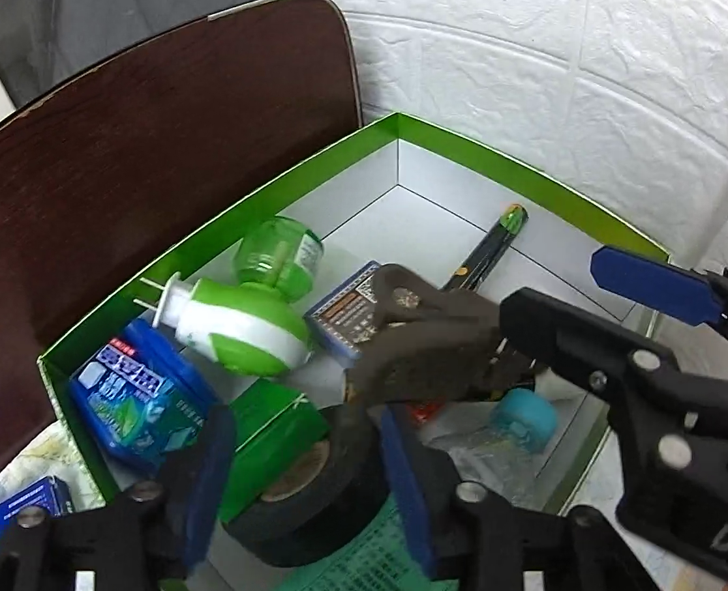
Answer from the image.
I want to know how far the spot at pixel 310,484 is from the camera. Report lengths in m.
0.130 meters
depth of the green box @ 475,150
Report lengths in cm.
24.1 centimeters
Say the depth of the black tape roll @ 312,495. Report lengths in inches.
4.9 inches
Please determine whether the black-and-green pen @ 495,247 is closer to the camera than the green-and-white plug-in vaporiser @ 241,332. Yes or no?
no
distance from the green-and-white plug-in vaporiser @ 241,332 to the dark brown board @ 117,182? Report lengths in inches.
3.7 inches
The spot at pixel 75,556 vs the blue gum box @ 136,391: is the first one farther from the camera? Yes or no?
no
